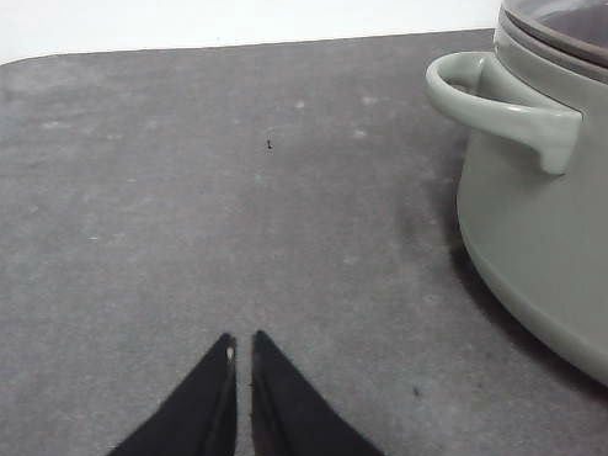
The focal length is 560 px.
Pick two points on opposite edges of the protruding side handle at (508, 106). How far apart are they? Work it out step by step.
True size ≈ 6.9 cm
Edges: (432, 63), (574, 144)
Apparent size = √((574 − 432)² + (144 − 63)²) = 163 px
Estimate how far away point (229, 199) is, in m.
0.408
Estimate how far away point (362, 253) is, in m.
0.343
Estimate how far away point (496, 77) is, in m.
0.241
